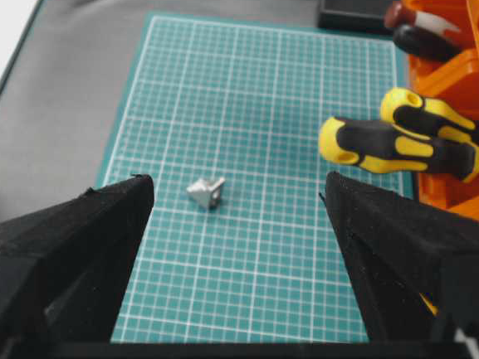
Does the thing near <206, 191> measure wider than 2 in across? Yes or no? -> no
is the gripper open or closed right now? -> open
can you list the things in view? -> green grid mat, small metal piece, yellow and black tools, orange bin, red and black handle, black gripper fingers
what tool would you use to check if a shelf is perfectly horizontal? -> a spirit level
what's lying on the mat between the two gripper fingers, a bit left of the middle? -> a small silvery metal piece
